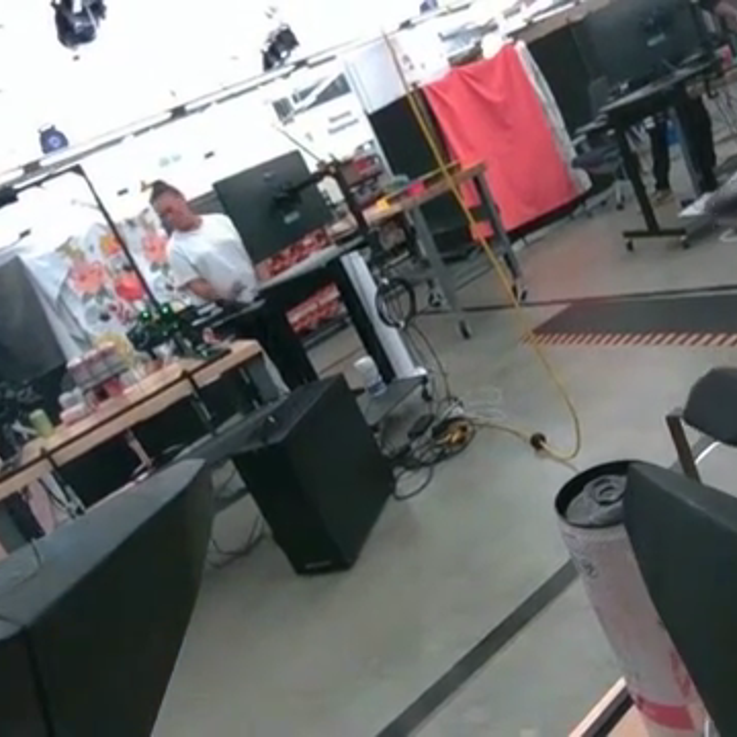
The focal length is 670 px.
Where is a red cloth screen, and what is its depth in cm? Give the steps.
Position in the image: (506, 134)
Opposite edges: (469, 64), (537, 220)
Apparent span = √((537 - 469)² + (220 - 64)²) = 170 px
Real span ≈ 137.9 cm
Distance = focal length × real span / apparent span = 670 × 137.9 / 170 = 543.5 cm
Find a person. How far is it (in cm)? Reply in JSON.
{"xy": [197, 242], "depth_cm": 330.5}
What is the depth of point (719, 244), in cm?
390.8
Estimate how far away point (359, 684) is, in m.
1.878
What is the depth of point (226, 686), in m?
2.139
